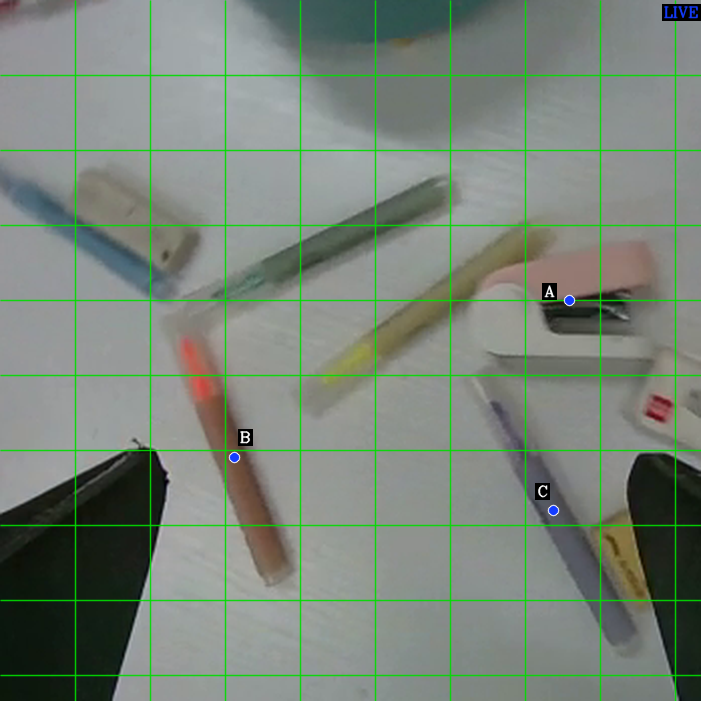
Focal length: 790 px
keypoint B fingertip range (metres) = 0.186
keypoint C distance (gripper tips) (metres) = 0.161
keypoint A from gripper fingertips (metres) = 0.150
